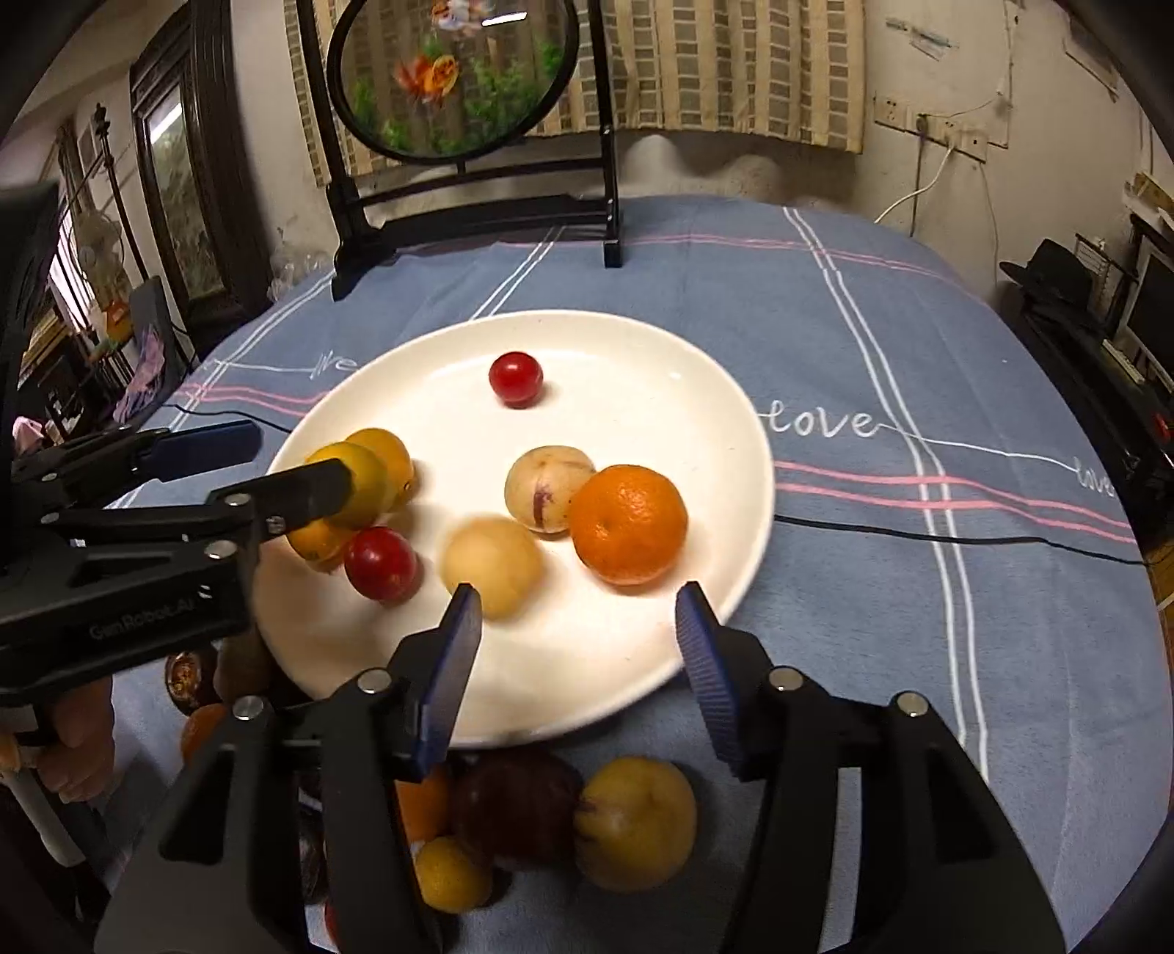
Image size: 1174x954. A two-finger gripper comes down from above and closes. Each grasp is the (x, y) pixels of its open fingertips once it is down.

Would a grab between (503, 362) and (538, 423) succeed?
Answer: Yes

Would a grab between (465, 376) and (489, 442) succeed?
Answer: No

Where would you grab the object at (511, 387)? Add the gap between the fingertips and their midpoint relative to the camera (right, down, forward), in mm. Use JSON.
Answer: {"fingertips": [[486, 388], [547, 398]], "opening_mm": 41, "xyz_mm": [-38, -50, 258]}

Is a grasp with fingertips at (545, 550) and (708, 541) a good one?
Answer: Yes

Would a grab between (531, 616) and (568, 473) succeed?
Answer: No

